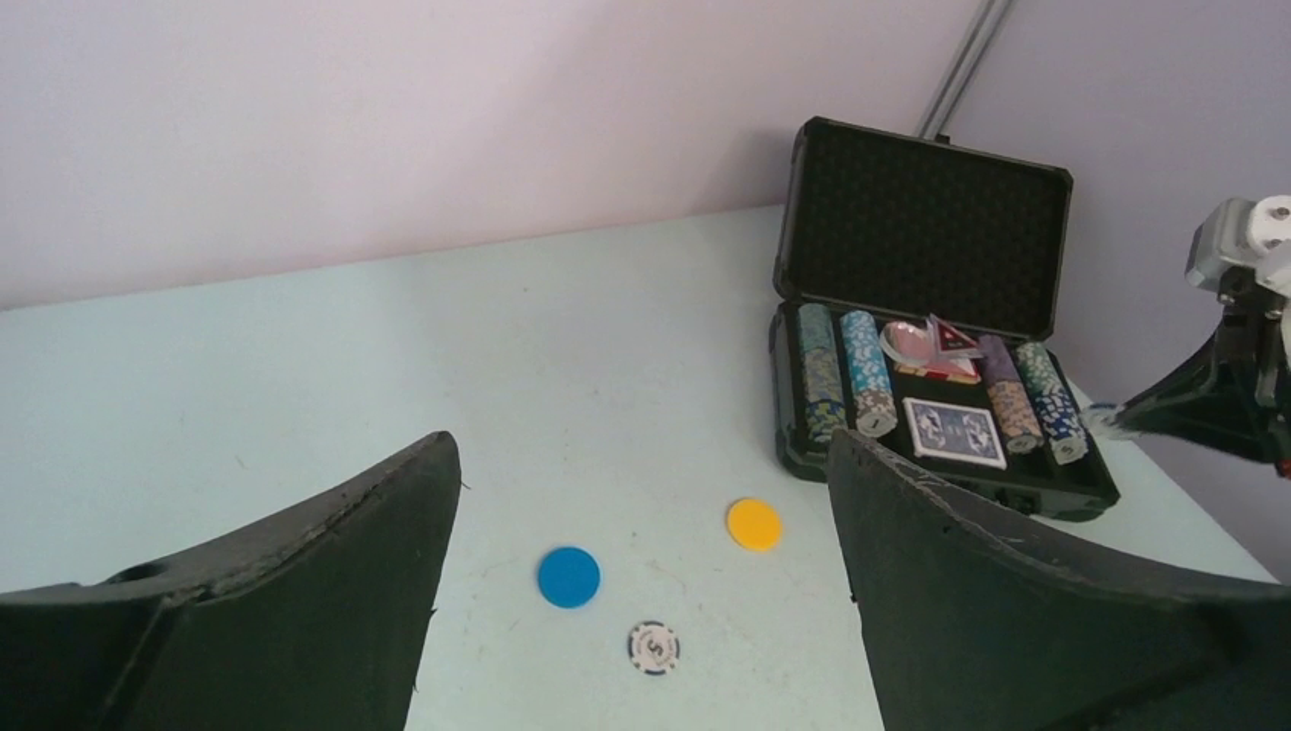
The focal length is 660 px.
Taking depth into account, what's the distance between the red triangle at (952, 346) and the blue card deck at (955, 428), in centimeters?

The distance is about 11.5 cm.

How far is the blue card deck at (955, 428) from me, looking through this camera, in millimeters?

Depth: 635 mm.

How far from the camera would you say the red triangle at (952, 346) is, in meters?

About 0.708 m from the camera.

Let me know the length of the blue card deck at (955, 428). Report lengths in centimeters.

Approximately 9.1 cm.

